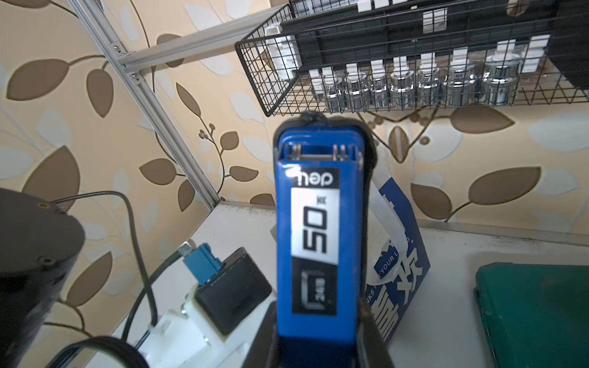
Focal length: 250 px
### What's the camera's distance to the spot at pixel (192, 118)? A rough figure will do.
About 67 centimeters

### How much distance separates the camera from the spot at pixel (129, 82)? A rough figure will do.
About 64 centimeters

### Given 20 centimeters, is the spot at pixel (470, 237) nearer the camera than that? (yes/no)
No

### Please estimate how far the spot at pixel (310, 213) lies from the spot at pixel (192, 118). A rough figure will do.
About 68 centimeters

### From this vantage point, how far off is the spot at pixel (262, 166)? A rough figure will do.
About 66 centimeters

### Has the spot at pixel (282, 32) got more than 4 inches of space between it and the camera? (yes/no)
Yes

